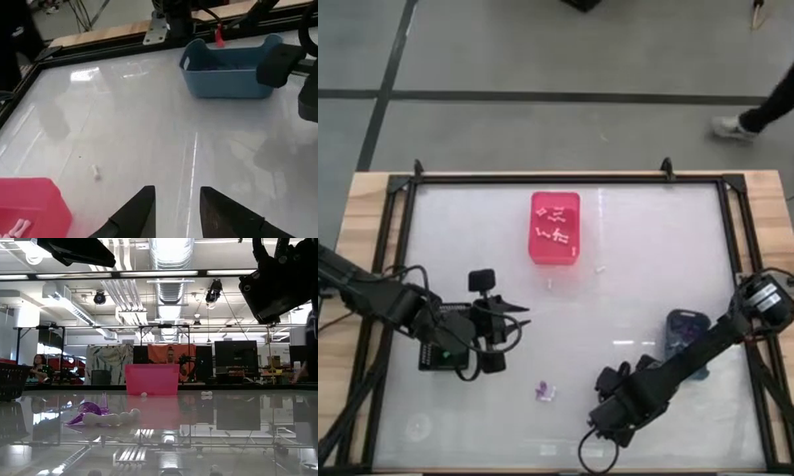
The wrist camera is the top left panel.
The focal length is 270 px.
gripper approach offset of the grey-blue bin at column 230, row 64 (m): 0.409
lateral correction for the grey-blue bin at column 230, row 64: right
